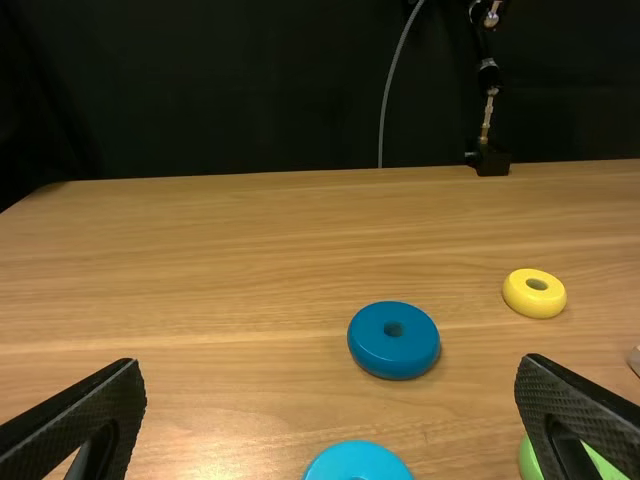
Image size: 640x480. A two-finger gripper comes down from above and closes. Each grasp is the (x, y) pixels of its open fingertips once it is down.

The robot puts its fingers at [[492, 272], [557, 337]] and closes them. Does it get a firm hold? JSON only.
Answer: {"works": true}

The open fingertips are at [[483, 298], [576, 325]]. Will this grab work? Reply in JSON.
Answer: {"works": false, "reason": "slips"}

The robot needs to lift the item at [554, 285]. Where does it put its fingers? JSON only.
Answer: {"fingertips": [[489, 286], [578, 314]]}

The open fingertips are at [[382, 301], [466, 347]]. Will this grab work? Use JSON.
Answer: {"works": false, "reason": "slips"}

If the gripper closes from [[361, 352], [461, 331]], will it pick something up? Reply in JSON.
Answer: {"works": false, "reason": "finger_hits_object"}

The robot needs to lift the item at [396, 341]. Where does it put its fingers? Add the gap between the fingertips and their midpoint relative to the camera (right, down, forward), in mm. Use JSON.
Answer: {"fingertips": [[334, 337], [452, 353]], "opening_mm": 87, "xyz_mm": [51, 80, 291]}

